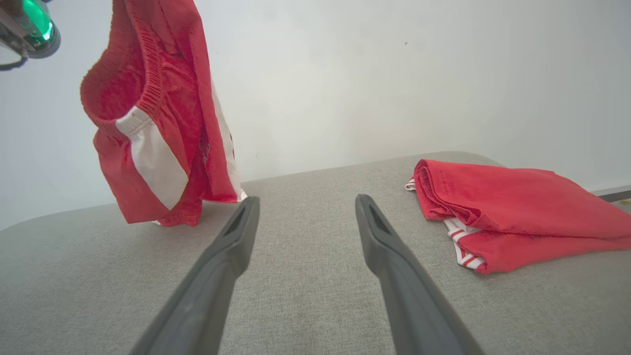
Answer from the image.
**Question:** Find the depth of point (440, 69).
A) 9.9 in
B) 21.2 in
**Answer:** B

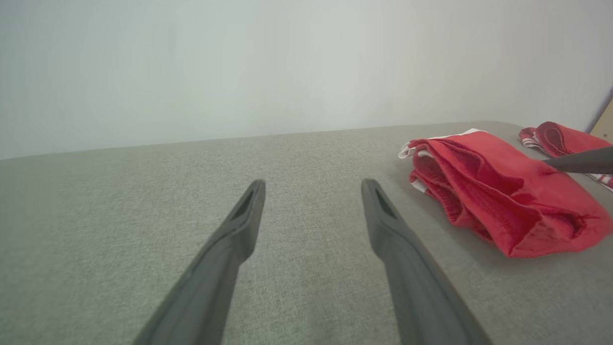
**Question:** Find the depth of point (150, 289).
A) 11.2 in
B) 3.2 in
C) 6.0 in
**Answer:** C

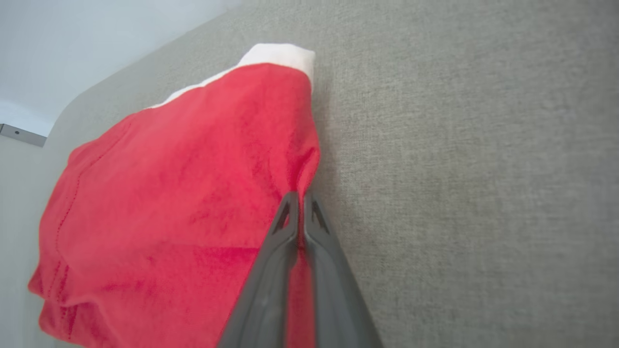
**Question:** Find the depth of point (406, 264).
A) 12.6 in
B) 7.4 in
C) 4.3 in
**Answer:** C

